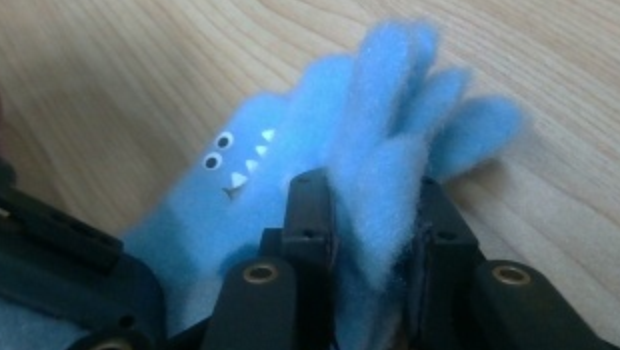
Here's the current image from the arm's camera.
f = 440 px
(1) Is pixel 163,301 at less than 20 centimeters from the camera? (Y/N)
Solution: Y
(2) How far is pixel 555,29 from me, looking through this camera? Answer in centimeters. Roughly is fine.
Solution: 13 centimeters
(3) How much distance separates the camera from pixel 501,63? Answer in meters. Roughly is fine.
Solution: 0.13 meters
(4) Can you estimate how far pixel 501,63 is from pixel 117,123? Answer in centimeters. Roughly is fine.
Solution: 13 centimeters
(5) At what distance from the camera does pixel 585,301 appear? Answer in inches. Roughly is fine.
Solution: 4 inches
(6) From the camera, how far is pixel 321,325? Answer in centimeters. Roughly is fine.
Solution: 7 centimeters
